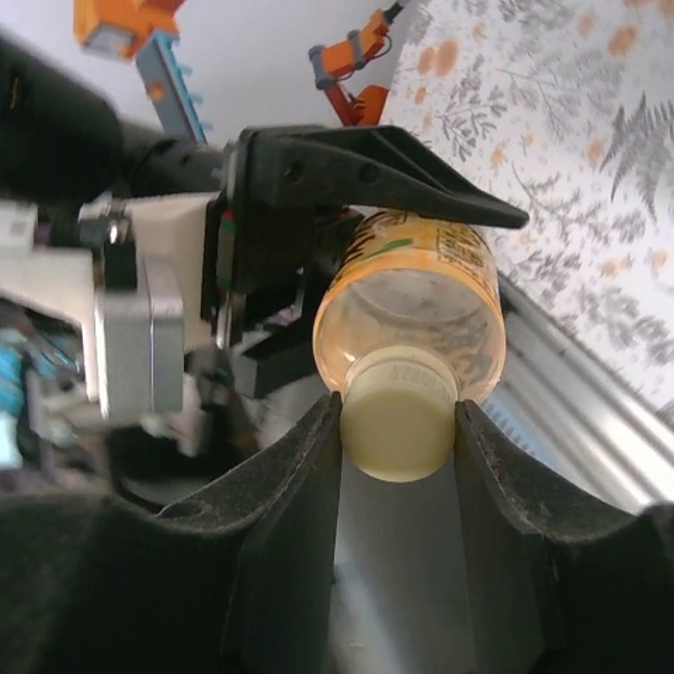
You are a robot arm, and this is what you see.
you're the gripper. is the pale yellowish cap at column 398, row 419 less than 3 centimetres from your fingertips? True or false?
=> true
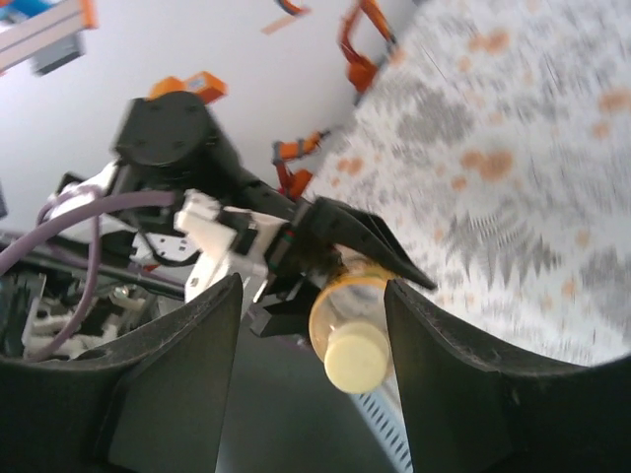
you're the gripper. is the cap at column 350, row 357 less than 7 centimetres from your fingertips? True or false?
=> true
